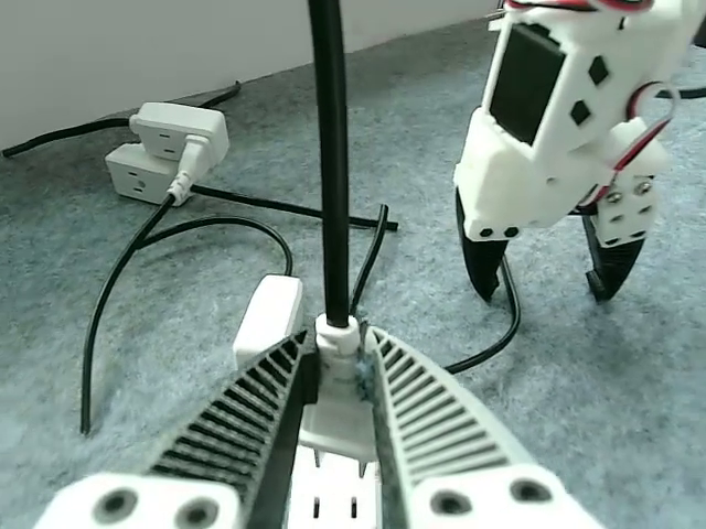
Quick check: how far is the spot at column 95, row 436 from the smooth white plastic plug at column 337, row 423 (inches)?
Estimated: 4.8 inches.
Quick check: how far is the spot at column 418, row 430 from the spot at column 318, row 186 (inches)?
Estimated: 10.2 inches.
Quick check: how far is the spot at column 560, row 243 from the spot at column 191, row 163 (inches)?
Estimated: 8.4 inches.
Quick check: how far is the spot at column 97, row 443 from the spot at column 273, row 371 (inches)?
Estimated: 5.0 inches.
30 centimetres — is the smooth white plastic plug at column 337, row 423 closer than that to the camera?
Yes.
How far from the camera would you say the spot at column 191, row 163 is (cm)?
It's 27.9 centimetres away.
